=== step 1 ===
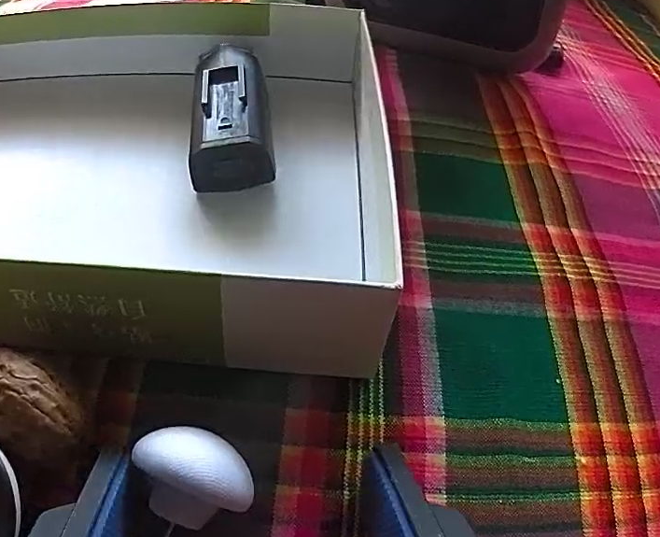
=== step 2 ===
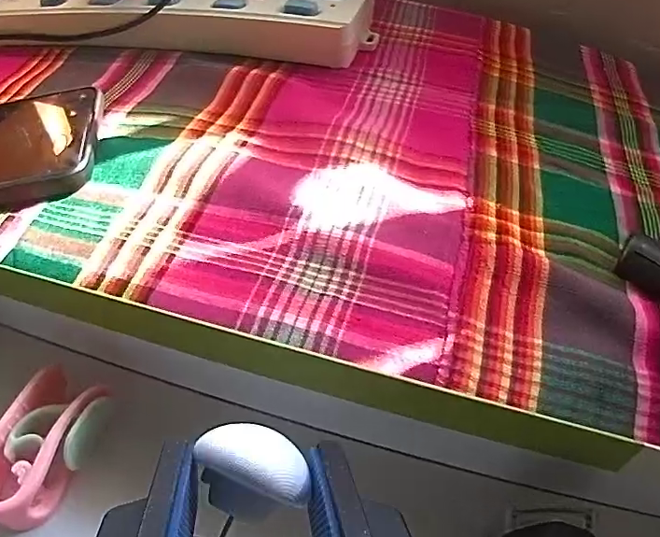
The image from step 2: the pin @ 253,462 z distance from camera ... 10.6 cm
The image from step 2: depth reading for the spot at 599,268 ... 20.8 cm
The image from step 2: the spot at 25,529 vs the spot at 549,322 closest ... The spot at 25,529
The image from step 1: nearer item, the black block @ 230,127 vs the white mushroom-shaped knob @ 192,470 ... The white mushroom-shaped knob
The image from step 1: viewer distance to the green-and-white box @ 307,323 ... 12.4 cm
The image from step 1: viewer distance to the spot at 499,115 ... 23.9 cm
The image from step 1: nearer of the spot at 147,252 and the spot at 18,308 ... The spot at 18,308
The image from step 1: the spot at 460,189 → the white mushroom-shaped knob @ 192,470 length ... 14.2 cm
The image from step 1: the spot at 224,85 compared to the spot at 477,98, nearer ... The spot at 224,85
